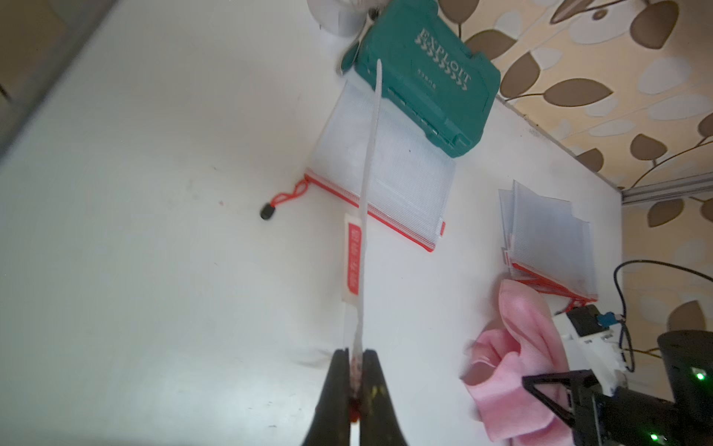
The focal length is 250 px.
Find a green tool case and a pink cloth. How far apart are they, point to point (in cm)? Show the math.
Green tool case: at (442, 84), depth ≈ 40.6 cm
Pink cloth: at (518, 350), depth ≈ 39.4 cm
Offset in the image plane ≈ 41.8 cm
Depth offset = 40.6 - 39.4 = 1.2 cm
Total distance = √(offset in the image plane² + depth offset²) = √(41.8² + 1.2²) = 41.8 cm
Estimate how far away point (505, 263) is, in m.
0.48
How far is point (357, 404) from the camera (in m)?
0.08
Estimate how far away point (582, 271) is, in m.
0.56
